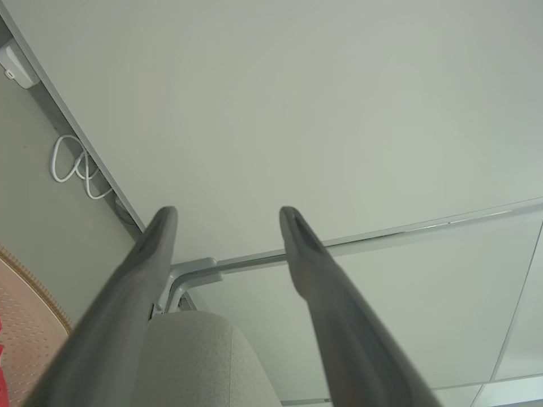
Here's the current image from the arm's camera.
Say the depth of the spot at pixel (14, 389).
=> about 36.4 centimetres
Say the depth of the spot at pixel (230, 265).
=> about 94.7 centimetres
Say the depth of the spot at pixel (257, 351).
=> about 128.5 centimetres
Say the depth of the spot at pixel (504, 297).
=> about 110.5 centimetres
